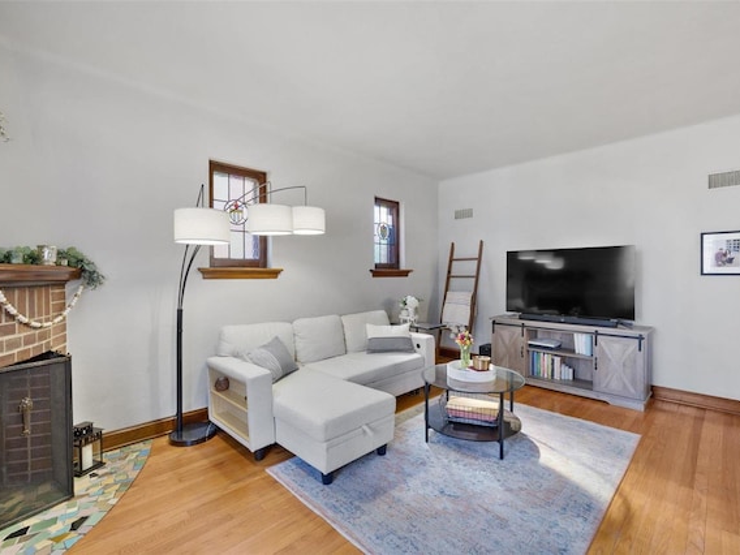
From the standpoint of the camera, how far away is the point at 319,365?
11.1ft

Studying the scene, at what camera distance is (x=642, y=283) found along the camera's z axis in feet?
12.4

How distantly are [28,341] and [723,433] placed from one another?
16.5 ft

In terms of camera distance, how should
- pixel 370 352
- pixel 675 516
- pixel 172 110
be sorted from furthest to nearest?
pixel 370 352 > pixel 172 110 > pixel 675 516

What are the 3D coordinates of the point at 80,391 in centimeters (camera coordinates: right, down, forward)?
(-204, 81, 264)

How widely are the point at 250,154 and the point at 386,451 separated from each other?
9.46ft

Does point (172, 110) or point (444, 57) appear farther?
point (172, 110)

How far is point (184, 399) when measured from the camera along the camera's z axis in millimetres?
3126

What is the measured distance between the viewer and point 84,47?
7.92 feet

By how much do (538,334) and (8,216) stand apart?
4.88 meters

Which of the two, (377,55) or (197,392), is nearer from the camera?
(377,55)

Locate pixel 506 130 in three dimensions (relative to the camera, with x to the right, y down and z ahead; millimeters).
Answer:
(1405, -1503, 3660)

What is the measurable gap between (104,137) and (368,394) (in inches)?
106

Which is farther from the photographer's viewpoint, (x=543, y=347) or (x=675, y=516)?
(x=543, y=347)

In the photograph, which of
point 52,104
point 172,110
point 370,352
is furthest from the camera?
point 370,352

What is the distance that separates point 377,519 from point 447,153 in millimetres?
3825

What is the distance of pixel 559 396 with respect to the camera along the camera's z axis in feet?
12.6

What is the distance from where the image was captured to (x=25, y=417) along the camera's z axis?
2.07 meters

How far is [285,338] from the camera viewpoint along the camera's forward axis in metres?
3.47

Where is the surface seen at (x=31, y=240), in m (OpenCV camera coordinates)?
(-2.20, -0.24, 2.45)

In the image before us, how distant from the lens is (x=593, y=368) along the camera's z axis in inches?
148

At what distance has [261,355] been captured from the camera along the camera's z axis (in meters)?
2.92

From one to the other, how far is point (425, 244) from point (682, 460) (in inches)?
148
